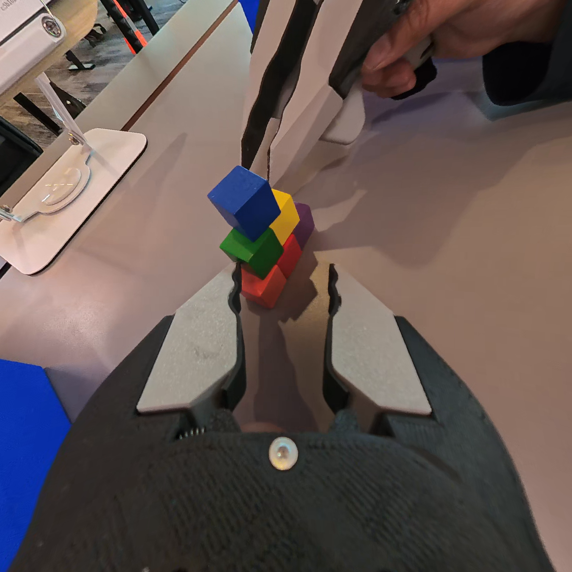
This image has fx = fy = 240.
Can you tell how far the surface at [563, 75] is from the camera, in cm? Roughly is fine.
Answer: 16cm
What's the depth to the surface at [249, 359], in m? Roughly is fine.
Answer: 0.17m
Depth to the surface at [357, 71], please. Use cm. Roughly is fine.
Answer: 12cm
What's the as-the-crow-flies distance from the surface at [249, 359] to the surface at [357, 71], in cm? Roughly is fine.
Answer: 17cm
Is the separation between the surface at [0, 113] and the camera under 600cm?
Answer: Yes
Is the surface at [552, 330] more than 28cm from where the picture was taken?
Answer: No
